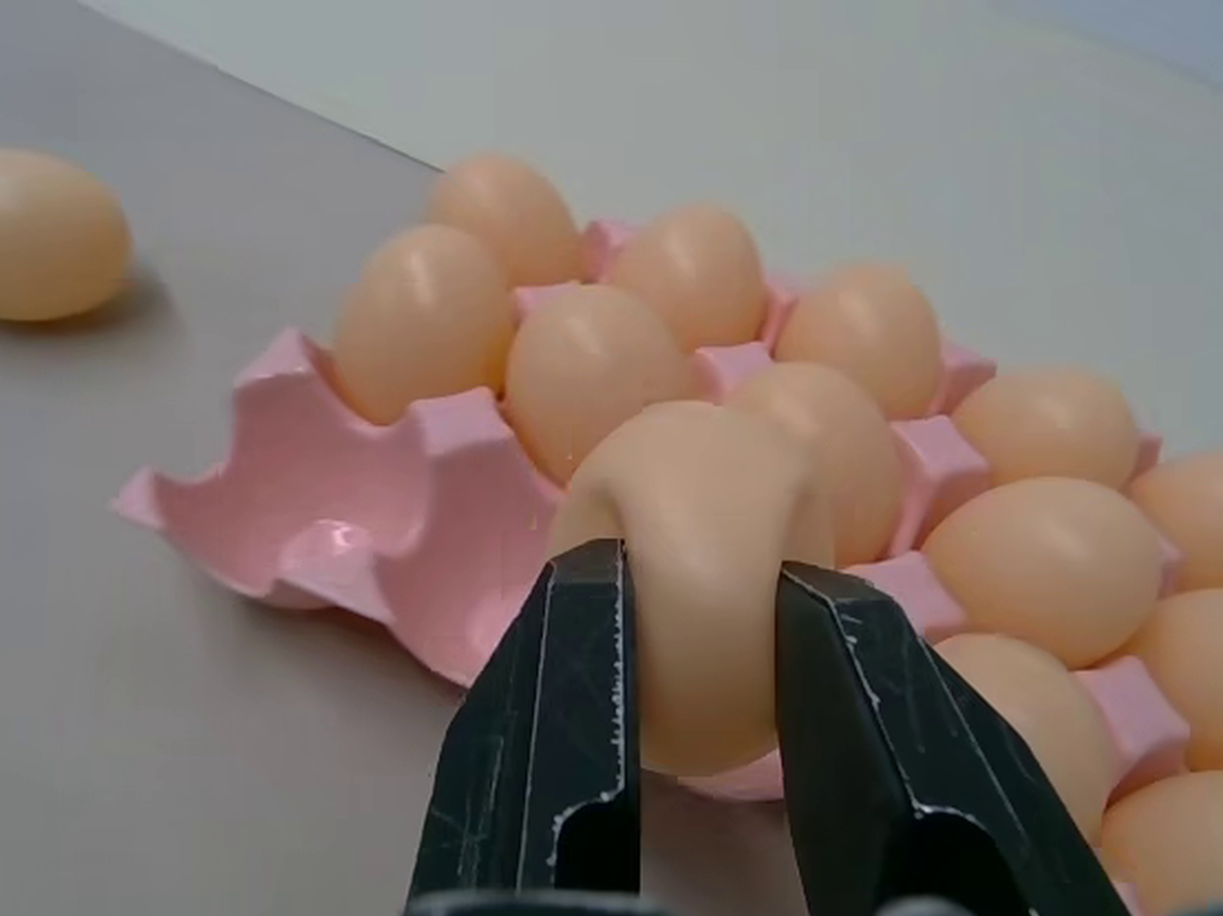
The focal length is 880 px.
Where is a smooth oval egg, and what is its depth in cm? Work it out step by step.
Location: (694, 263)
Opposite edges: (646, 227), (761, 327)
Apparent span = sqrt((761 - 646)^2 + (327 - 227)^2) = 152 px
Real span ≈ 3.8 cm
Depth = focal length * real span / apparent span = 880 * 3.8 / 152 = 22.0 cm
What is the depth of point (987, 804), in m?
0.064
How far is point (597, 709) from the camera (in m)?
0.067
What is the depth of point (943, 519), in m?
0.186
